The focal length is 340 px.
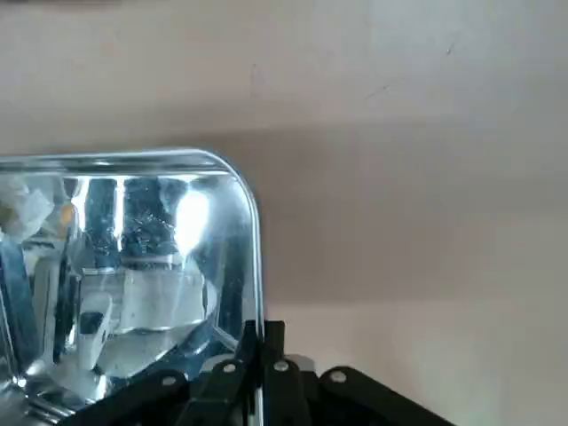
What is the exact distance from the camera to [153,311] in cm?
19.2

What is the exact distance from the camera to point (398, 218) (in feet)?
1.322

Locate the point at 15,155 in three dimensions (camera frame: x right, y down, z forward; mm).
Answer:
(-138, -30, 174)

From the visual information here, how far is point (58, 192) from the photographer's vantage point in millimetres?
192

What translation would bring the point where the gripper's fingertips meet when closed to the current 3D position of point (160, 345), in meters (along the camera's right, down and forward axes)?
(-0.062, 0.020, 0.038)

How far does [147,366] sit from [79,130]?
0.290m

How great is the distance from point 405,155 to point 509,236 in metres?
0.169

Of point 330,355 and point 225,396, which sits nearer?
point 225,396

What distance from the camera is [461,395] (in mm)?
516

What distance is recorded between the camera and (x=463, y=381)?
1.655 feet

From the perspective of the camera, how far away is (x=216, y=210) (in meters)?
0.167

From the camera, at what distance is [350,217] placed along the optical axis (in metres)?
0.404

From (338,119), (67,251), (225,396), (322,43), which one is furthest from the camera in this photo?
(338,119)

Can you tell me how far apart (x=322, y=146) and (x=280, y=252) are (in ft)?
0.456

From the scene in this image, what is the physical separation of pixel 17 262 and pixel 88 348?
0.073 meters

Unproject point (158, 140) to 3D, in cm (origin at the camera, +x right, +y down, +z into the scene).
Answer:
(-13.9, -8.1, 37.7)

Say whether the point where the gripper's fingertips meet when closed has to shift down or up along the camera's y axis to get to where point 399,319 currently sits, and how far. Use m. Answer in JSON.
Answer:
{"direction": "down", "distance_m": 0.087}

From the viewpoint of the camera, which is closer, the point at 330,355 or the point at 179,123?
the point at 179,123

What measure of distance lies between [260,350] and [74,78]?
36.4 cm

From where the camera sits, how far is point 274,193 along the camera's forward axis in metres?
0.396

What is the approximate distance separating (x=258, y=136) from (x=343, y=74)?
0.107 metres

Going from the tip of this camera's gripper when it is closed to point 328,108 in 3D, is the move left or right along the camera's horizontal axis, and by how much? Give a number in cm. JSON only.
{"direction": "right", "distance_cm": 5.4}

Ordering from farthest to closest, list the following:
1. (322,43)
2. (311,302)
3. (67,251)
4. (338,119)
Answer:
(311,302)
(338,119)
(322,43)
(67,251)

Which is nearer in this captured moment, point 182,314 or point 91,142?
point 182,314

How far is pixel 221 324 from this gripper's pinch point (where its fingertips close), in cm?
3.6

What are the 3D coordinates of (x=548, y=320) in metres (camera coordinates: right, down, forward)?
(0.353, 0.142, 0.456)

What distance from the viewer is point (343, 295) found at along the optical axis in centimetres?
45.0
